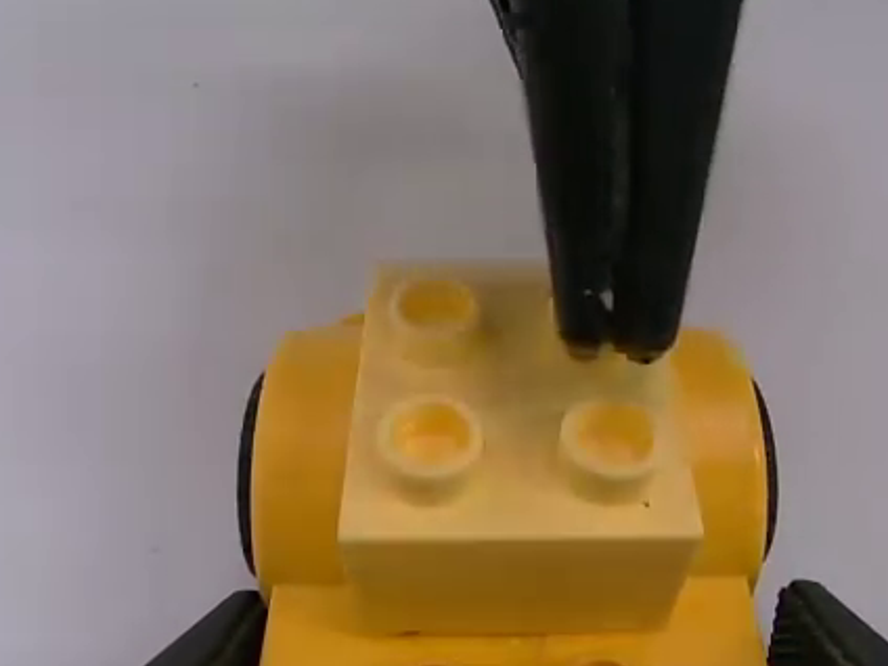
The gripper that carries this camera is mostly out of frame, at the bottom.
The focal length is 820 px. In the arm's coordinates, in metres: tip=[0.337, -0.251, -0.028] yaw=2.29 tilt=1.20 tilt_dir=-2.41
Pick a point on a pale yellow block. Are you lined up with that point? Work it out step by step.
Pale yellow block: at (516, 551)
Spot straight below the gripper: (524, 635)
Offset right in the image ≈ 0.000 m
Offset up in the image ≈ -0.005 m (measured in the arm's xy plane; from this camera angle, the point appears above the landing spot)
Image right, in the arm's axes = (cos(yaw), sin(yaw)) = (cos(2.29), sin(2.29)) = (-0.659, 0.752)
Image up, in the arm's axes = (-sin(yaw), cos(yaw)) = (-0.752, -0.659)
Move = offset right × image right + offset up × image up = 0.000 × (-0.659, 0.752) + (-0.005) × (-0.752, -0.659) = (0.004, 0.003) m
New position = tip + move = (0.337, -0.251) + (0.004, 0.003) = (0.341, -0.248) m
Distance to move = √(0.004² + 0.003²) = 0.005 m
Lined up (within 0.02 m)? 0.005 < 0.02, so yes
